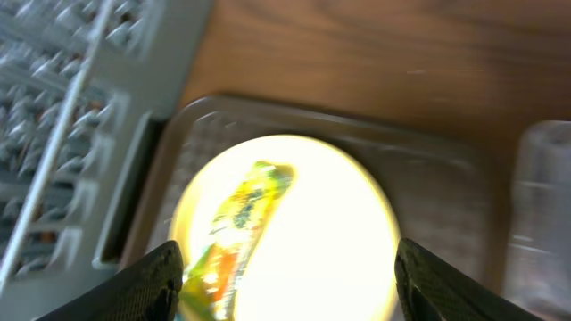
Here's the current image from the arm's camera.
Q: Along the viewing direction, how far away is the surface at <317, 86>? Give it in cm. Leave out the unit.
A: 27.2
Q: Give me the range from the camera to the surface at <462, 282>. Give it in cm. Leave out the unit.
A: 6.4
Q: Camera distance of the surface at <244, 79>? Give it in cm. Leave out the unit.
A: 29.6
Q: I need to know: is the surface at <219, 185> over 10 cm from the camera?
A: yes
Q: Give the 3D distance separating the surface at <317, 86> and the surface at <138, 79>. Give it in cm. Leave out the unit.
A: 16.5
